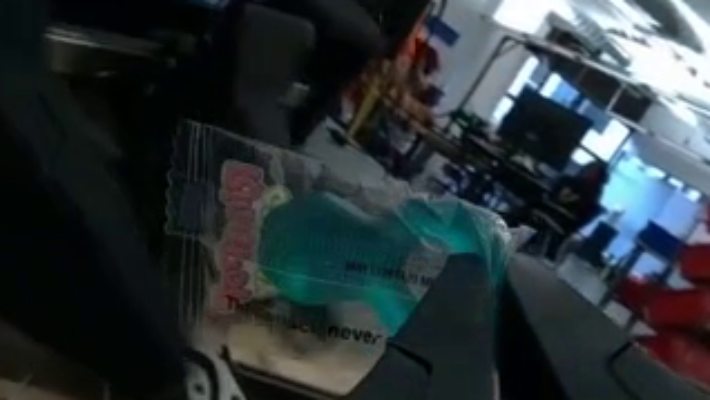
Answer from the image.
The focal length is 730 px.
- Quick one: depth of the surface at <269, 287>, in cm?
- Roughly 11.9 centimetres from the viewpoint.
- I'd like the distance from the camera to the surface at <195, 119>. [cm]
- That's 16.5 centimetres.
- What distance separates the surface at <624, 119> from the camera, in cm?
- 521.1 centimetres.
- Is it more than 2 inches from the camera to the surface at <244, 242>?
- Yes
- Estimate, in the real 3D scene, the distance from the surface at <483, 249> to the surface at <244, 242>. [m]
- Roughly 0.040 metres in a straight line.
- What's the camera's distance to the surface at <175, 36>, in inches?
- 6.8 inches or so.
